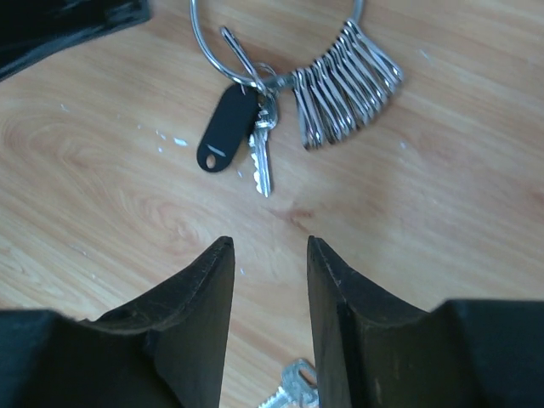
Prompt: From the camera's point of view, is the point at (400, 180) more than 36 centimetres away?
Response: no

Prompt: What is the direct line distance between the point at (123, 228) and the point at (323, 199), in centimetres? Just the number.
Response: 12.2

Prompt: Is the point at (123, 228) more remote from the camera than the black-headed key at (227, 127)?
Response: yes

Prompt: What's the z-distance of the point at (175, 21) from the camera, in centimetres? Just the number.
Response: 18.9

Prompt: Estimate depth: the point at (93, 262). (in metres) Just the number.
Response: 0.231

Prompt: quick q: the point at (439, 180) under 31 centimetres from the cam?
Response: yes

